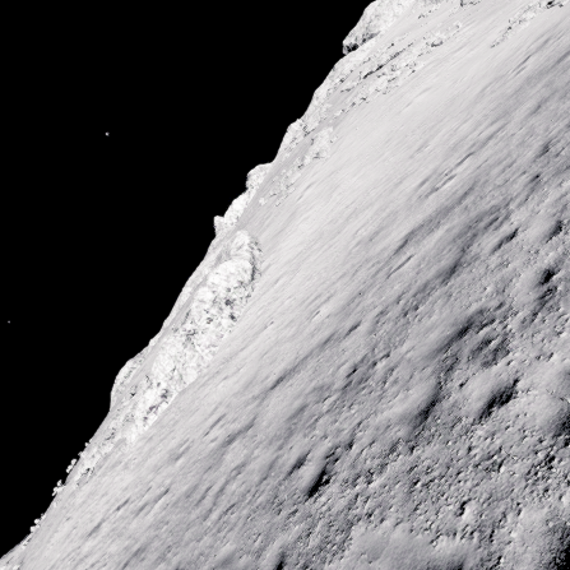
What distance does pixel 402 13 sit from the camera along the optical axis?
70115 millimetres

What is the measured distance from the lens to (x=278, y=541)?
20.5 feet

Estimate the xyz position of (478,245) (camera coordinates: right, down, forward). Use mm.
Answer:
(4065, -803, 8664)

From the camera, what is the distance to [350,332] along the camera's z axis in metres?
10.6

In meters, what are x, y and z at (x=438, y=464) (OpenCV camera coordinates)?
(1.85, 2.18, 4.82)

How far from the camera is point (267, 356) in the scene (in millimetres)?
14941

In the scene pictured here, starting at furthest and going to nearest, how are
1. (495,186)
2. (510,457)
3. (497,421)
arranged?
(495,186) → (497,421) → (510,457)

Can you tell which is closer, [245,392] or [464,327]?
[464,327]

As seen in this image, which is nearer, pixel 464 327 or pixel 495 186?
pixel 464 327

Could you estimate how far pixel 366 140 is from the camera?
27.3 metres

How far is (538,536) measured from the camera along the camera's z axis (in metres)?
3.29

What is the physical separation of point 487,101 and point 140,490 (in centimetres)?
2118

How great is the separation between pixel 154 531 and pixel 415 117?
23.4 metres

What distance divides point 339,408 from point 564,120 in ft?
30.3

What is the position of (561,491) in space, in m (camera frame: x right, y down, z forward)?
(2.39, 1.79, 3.44)

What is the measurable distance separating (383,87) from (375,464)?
33.0m

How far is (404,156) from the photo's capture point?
20.5 metres

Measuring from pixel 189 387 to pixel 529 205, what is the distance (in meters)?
16.7

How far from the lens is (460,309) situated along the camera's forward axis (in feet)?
23.7

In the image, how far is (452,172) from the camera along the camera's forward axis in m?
14.4

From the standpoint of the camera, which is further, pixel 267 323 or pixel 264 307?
pixel 264 307

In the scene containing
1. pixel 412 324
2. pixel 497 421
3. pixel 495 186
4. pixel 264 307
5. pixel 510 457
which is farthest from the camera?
pixel 264 307

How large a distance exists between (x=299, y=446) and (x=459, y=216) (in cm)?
721
